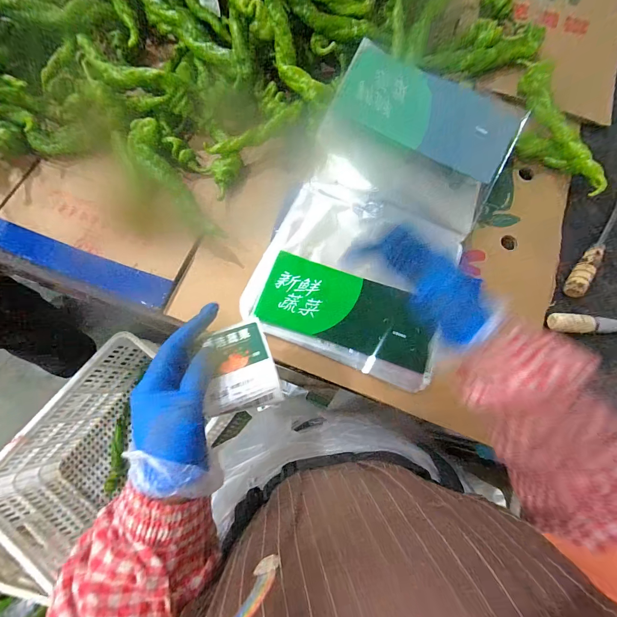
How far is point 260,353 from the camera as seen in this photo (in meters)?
0.26

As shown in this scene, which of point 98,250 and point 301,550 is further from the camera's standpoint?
point 98,250

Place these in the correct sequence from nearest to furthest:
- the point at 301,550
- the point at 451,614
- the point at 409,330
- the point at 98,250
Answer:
the point at 451,614 → the point at 301,550 → the point at 409,330 → the point at 98,250

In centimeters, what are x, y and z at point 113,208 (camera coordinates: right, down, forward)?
(-28.6, -14.6, 45.4)

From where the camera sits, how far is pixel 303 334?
407mm

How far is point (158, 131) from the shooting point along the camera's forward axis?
438 mm

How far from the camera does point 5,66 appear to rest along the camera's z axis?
17.06 inches

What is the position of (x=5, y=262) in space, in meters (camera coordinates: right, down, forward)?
(-0.427, -0.065, 0.437)

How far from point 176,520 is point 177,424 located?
0.199ft

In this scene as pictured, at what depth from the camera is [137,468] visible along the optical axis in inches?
8.12

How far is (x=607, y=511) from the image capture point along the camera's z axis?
0.22 meters

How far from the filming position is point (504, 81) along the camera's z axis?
0.47 metres

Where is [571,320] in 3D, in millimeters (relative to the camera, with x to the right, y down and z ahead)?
(332, 15, 391)

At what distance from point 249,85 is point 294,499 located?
0.51 m

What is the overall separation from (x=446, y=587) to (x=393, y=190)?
1.367ft

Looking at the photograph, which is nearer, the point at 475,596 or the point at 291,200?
the point at 475,596

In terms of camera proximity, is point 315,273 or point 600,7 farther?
point 600,7

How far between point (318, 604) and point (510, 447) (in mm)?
199

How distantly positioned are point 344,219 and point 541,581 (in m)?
0.39

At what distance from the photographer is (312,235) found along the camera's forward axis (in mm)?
432

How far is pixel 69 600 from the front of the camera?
192 mm

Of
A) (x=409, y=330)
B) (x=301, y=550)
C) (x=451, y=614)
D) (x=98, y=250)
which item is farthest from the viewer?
(x=98, y=250)

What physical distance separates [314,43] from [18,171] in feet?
1.54
